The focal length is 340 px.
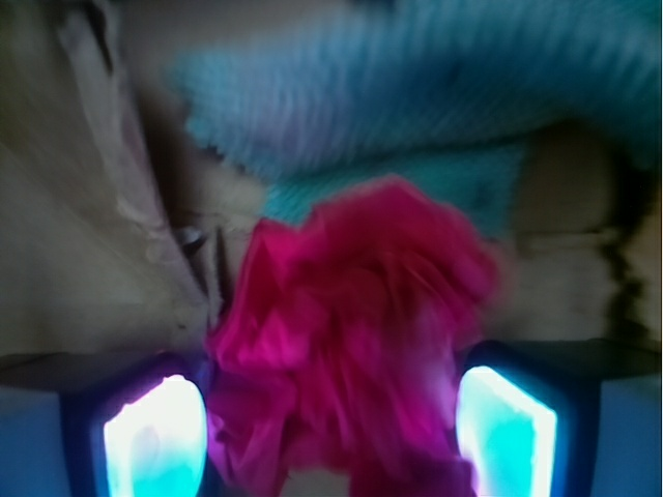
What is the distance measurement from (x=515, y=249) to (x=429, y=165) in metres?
0.03

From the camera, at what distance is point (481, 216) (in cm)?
9.3

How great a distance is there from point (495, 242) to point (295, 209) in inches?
2.22

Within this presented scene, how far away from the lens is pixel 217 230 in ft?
0.32

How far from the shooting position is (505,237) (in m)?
0.09

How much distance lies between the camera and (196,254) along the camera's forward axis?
0.10m

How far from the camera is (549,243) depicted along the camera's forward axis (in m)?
0.09

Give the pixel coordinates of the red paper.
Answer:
(357, 321)

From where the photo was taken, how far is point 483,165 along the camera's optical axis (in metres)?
0.09

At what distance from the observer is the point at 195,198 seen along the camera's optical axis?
99mm

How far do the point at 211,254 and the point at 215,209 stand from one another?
0.043 feet

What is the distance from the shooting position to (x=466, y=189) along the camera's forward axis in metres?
0.09

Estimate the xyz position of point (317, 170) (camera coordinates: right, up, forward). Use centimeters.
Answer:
(0.1, 2.3, 9.4)

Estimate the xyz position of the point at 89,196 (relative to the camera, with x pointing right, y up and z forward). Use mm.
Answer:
(-67, 17, 98)
